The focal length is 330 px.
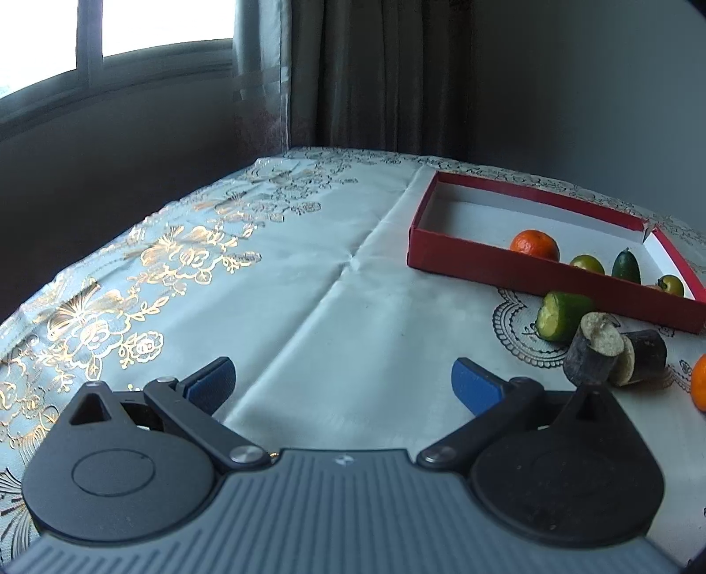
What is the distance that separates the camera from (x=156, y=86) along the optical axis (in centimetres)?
57.1

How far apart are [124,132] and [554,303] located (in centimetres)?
82.4

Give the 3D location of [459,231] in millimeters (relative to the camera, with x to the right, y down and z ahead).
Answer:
(116, -50, 317)

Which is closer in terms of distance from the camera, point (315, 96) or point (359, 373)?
point (359, 373)

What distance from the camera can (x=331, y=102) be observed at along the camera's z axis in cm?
67.5

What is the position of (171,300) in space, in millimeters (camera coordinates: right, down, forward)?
(-130, 15, 224)

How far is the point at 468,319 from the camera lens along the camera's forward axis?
20.9cm

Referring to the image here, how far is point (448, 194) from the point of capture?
1.265 ft

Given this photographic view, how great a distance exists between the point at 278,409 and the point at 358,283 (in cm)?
11.8

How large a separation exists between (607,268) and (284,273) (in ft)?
1.05

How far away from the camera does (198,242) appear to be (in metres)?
0.30

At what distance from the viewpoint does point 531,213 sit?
1.160 ft

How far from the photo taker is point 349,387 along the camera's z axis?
0.17 meters

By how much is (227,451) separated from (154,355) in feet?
0.49

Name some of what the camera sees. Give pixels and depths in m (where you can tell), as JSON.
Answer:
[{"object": "dark green fruit", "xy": [625, 265], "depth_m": 0.203}, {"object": "tabletop", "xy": [309, 287], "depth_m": 0.239}, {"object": "loose orange", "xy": [698, 382]}, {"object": "yellow-green fruit", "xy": [587, 265], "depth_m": 0.208}, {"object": "red tray", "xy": [508, 270], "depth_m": 0.223}]

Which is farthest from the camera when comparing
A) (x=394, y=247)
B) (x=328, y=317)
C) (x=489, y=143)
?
(x=489, y=143)

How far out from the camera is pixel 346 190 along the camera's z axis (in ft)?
1.36

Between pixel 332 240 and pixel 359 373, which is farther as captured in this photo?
pixel 332 240
